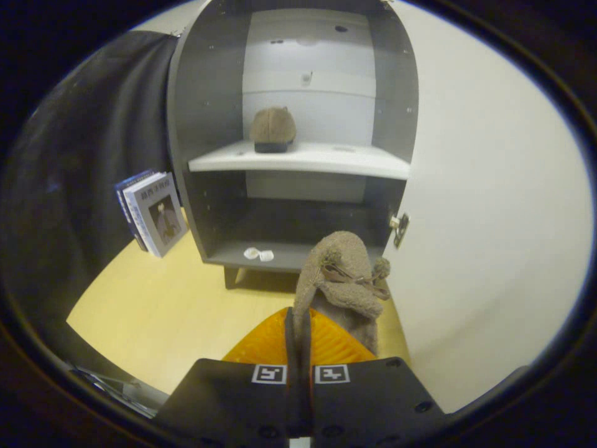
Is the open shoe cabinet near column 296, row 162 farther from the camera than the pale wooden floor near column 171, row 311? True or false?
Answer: false
